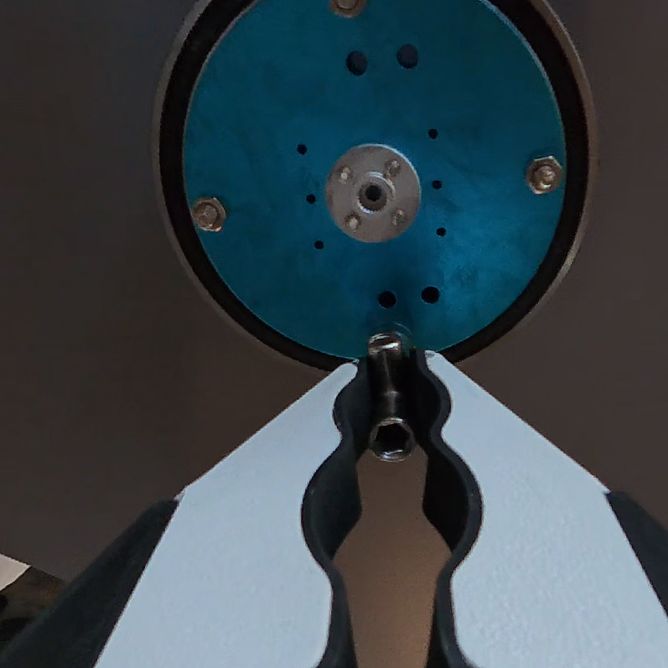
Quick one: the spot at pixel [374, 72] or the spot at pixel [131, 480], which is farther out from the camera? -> spot at pixel [131, 480]
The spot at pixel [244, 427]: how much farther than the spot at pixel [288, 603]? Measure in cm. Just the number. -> 13.4
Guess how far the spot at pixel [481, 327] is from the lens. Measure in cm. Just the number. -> 15.8
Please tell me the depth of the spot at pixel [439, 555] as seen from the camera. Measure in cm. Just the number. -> 22.4
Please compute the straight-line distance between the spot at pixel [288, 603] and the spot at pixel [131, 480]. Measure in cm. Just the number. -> 15.9
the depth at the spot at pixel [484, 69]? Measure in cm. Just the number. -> 13.7
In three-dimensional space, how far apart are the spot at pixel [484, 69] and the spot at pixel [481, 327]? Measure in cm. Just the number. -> 5.4
